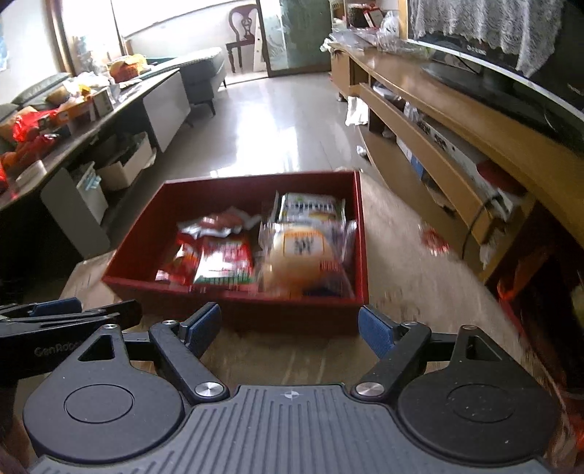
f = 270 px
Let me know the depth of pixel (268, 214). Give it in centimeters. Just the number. 34.8
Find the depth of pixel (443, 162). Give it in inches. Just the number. 15.3
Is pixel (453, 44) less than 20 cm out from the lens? No
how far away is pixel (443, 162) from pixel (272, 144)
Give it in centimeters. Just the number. 89.4
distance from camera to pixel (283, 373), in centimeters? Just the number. 23.8
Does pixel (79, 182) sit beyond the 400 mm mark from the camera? Yes
